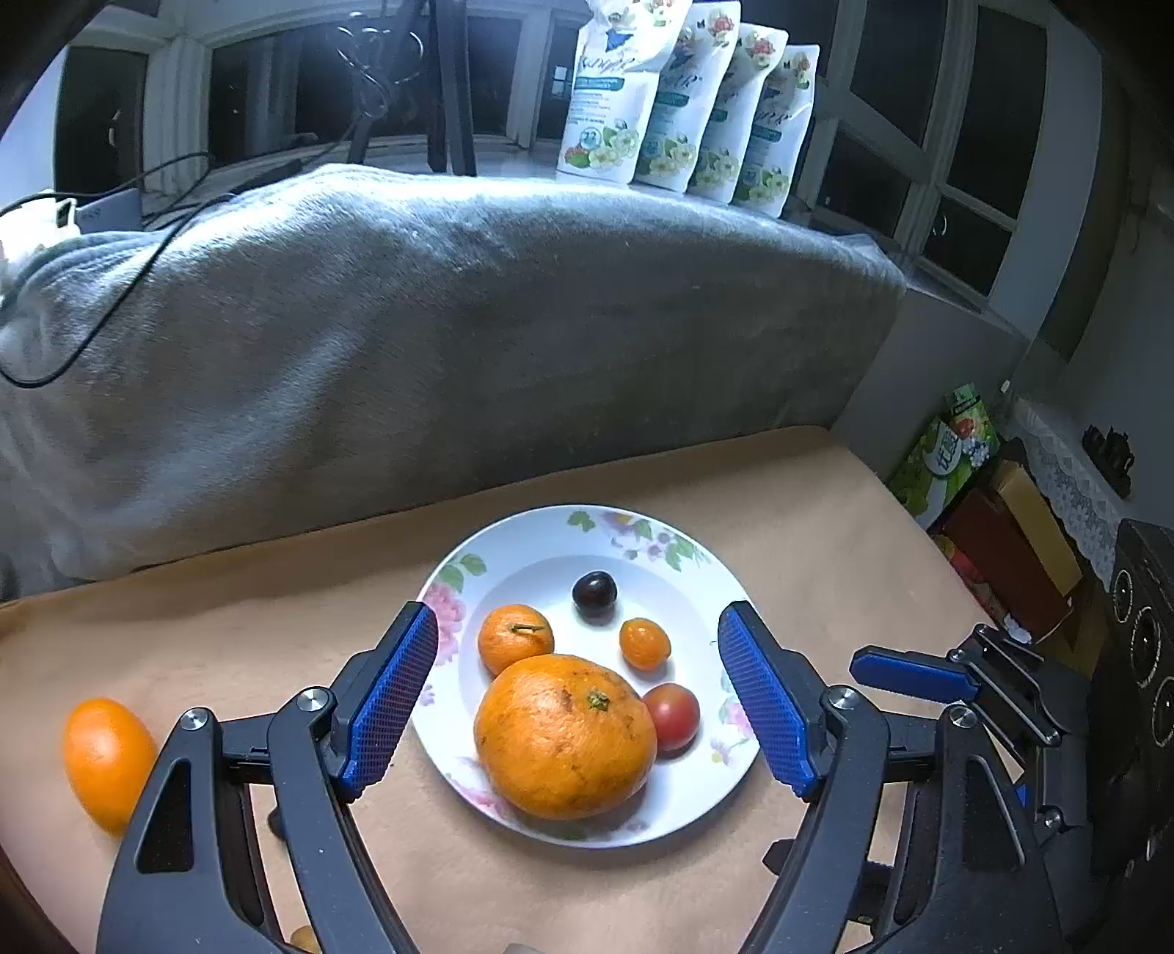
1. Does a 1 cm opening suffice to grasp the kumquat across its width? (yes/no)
no
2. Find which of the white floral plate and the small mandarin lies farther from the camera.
the small mandarin
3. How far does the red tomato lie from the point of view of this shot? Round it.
approximately 18 cm
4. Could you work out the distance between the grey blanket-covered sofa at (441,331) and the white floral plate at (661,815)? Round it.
approximately 23 cm
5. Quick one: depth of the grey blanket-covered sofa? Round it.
approximately 18 cm
